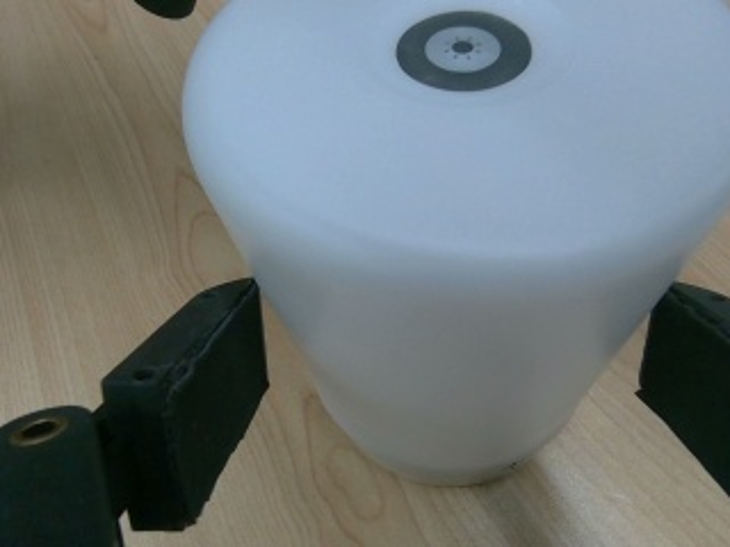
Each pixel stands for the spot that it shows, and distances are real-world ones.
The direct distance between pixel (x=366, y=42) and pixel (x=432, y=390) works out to 2.3 inches.
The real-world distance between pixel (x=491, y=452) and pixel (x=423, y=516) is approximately 1.5 inches.
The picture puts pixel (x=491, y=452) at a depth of 4.8 inches.
